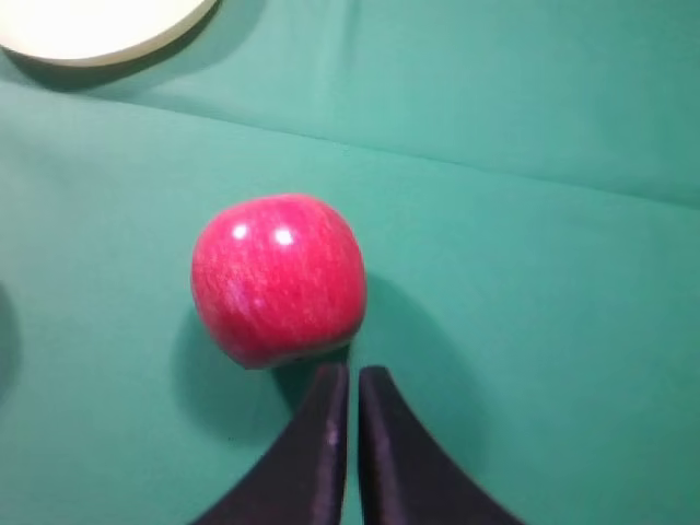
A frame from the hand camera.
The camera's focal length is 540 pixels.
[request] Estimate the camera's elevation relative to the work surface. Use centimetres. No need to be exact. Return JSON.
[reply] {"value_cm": 28}
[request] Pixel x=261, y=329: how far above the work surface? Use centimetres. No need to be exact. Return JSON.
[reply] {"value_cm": 7}
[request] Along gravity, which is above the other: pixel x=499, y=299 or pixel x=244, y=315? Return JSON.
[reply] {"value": "pixel x=244, y=315"}
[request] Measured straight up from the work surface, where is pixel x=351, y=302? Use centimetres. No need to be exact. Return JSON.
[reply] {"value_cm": 6}
